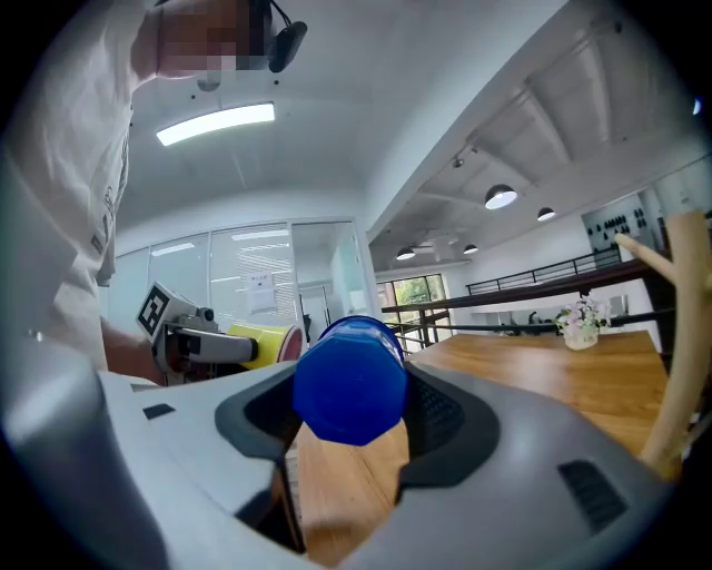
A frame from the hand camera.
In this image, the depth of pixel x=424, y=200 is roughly 4.334 m.
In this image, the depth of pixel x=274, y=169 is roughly 2.268 m.
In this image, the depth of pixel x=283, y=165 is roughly 2.321 m.
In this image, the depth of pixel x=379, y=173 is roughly 1.931 m.
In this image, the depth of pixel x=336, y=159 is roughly 2.547 m.
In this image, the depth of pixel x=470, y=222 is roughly 5.681 m.
